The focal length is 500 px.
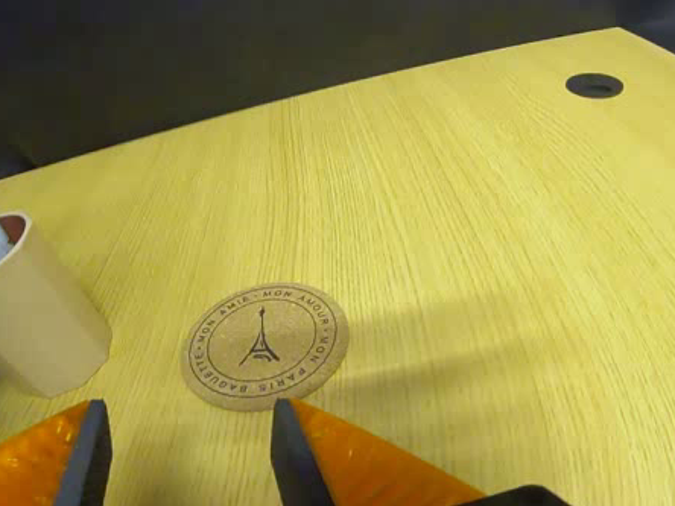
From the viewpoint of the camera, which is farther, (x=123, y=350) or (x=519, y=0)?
(x=519, y=0)

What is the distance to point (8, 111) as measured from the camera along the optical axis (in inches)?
16.87

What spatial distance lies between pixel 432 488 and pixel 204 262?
23.3 cm

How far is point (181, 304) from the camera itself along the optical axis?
271mm

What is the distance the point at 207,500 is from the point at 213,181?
283 millimetres

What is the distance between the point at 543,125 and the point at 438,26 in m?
0.192

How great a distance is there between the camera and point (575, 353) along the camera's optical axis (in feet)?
0.617

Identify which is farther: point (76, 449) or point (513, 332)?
point (513, 332)

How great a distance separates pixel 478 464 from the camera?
0.163 metres

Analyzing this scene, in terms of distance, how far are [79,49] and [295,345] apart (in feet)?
1.279

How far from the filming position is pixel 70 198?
1.396 ft

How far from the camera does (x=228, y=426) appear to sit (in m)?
0.199

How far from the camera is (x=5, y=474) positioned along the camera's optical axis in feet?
0.282

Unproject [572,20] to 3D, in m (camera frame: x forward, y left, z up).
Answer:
(0.445, -0.288, 0.267)

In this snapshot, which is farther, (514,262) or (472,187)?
(472,187)

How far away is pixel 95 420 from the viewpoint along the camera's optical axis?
0.124 m

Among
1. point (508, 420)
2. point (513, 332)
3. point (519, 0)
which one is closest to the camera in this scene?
point (508, 420)

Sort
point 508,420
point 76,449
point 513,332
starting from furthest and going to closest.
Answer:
point 513,332 > point 508,420 > point 76,449

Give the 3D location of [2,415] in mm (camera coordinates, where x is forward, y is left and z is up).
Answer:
(220, 181, -116)

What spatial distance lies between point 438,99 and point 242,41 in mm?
196

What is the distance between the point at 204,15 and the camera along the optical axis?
15.38 inches

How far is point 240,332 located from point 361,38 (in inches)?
13.75

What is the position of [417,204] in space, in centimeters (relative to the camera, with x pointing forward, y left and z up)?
(29.5, -5.0, 3.2)
